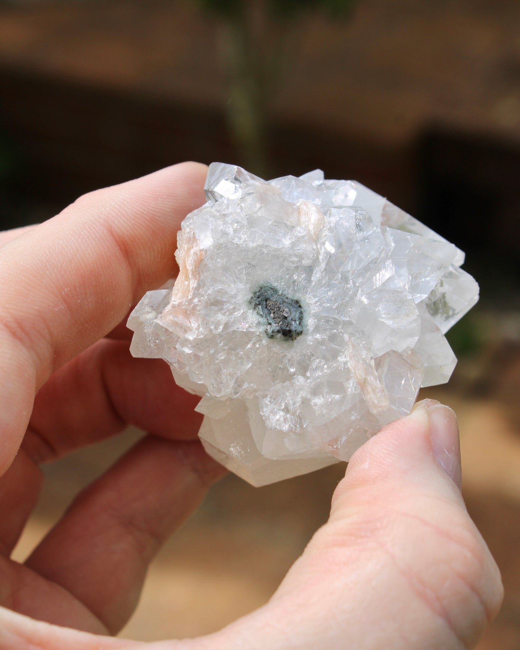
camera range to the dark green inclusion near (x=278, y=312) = 0.157 m
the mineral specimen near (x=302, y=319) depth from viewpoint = 0.157 m
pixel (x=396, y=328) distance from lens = 0.157 m
